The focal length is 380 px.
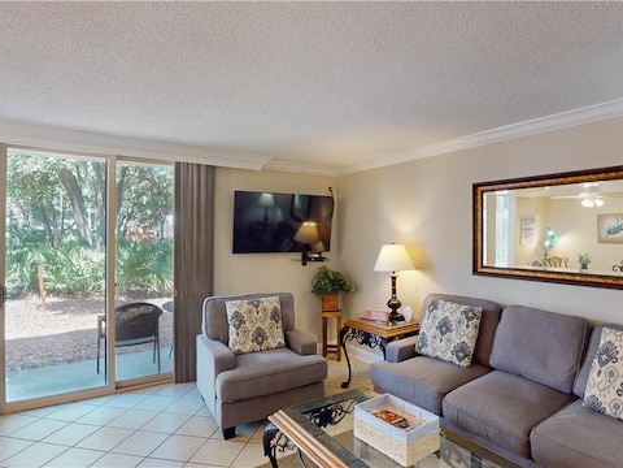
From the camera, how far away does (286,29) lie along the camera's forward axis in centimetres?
163

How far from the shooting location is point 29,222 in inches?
135

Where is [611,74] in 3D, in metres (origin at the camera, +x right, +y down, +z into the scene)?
(1.65, -0.87, 2.00)

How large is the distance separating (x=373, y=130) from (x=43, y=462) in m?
3.28

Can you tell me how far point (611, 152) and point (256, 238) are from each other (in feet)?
10.7

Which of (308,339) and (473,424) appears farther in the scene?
(308,339)

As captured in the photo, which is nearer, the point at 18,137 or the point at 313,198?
the point at 18,137

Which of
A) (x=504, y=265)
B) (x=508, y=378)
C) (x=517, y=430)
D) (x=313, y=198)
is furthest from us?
(x=313, y=198)

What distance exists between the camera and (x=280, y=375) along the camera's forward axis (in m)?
2.95

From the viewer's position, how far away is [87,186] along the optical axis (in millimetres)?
3648

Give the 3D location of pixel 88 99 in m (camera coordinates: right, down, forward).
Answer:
(-1.43, -0.87, 2.55)

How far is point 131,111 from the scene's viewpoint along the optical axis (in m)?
2.76

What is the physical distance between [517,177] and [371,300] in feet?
6.86

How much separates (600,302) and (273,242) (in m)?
3.09

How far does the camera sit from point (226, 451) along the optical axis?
2626 mm

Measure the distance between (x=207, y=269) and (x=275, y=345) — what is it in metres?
1.15

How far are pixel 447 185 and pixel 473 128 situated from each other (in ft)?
2.13

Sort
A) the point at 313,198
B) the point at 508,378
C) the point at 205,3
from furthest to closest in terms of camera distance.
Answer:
the point at 313,198 > the point at 508,378 > the point at 205,3

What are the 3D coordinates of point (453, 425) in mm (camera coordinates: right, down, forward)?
(916, 1228, 2399)

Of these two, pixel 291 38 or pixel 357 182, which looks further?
pixel 357 182

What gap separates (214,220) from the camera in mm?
4151

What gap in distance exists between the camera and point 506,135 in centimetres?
303

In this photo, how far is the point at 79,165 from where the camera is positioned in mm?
3628
